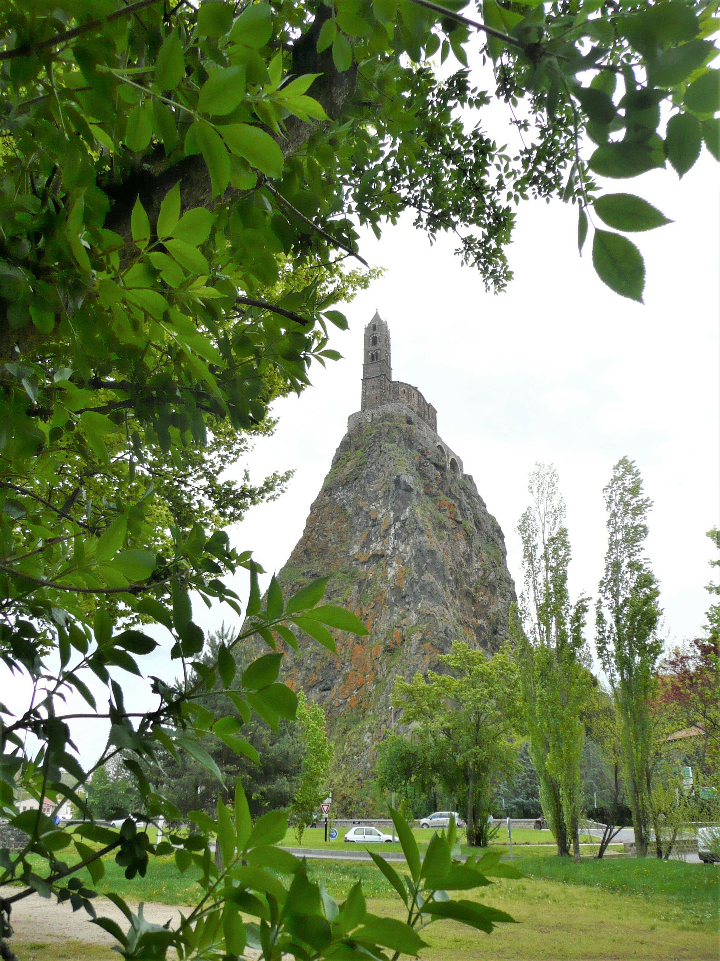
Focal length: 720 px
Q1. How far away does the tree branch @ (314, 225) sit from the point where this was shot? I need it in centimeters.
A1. The tree branch @ (314, 225) appears at a camera distance of 125.2 cm.

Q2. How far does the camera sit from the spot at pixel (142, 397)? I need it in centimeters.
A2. Looking through the camera, the spot at pixel (142, 397) is about 126.3 cm away.

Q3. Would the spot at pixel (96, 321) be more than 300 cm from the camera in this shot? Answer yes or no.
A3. No.

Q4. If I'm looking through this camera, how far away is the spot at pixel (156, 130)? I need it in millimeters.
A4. From where the picture was taken, the spot at pixel (156, 130) is about 1209 mm away.

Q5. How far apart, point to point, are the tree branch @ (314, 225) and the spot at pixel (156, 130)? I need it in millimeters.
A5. The spot at pixel (156, 130) lies at a distance from the tree branch @ (314, 225) of about 303 mm.

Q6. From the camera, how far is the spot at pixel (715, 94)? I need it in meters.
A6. In this image, the depth of the spot at pixel (715, 94) is roughly 1.195 m.

